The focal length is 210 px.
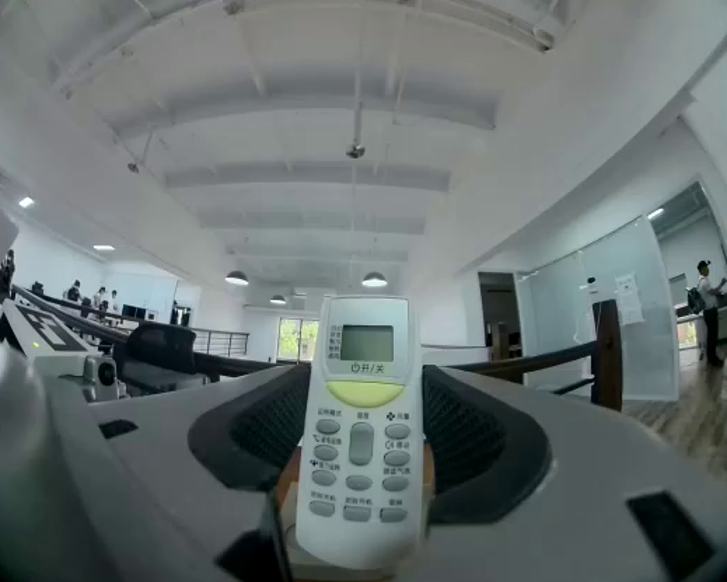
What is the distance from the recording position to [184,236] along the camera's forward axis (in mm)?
3661

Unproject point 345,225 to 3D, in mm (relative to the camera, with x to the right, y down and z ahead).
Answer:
(-382, -1363, 4243)

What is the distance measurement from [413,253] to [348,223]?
1.883m

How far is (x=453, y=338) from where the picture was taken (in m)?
3.603

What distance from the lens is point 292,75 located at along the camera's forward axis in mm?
1533

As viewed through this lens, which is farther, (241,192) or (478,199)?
(241,192)

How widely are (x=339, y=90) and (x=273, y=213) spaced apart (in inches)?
108.36

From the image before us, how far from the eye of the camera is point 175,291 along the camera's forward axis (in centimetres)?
459.0

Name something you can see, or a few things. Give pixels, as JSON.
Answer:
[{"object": "white remote control", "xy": [360, 467]}]

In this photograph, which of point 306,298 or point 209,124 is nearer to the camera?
point 209,124

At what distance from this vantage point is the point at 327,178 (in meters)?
3.049

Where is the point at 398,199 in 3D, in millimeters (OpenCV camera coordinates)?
(648, -1662, 3626)

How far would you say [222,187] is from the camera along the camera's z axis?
310.2 centimetres

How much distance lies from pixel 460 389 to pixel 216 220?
17.606ft

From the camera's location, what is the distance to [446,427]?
7.7cm

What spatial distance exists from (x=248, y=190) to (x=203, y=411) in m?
4.167

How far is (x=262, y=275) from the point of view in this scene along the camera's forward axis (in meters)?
5.923
